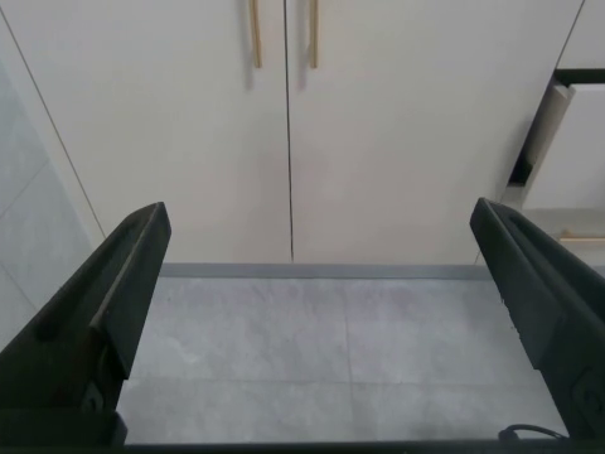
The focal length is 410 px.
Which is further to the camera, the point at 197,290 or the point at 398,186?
the point at 197,290

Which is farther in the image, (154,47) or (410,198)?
(410,198)

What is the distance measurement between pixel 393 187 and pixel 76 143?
558 mm

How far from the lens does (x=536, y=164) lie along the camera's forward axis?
70.5 cm

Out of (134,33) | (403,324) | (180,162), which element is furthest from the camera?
(403,324)

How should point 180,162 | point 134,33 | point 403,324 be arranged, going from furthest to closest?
point 403,324, point 180,162, point 134,33

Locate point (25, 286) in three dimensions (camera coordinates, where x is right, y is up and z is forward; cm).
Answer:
(-44.3, -9.5, 62.6)

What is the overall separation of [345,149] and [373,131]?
0.054 meters

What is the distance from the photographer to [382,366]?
82.7cm

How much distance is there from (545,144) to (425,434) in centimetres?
54.9

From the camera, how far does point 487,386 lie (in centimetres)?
79.5

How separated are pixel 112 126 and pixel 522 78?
64.2cm

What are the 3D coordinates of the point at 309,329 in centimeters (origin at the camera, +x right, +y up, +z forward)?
(1.2, -22.5, 89.1)

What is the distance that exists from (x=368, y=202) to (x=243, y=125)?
276 mm

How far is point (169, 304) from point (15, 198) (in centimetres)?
41.3

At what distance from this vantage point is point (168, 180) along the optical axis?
73.0 centimetres

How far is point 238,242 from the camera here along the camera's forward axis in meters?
0.846

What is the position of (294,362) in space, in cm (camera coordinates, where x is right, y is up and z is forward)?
(-1.9, -27.8, 83.0)

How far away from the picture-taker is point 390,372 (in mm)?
817

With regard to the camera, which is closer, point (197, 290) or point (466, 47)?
point (466, 47)

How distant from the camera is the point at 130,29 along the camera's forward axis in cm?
55.2

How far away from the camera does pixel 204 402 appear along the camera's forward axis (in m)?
0.759

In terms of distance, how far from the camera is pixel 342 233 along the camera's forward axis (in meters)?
0.832
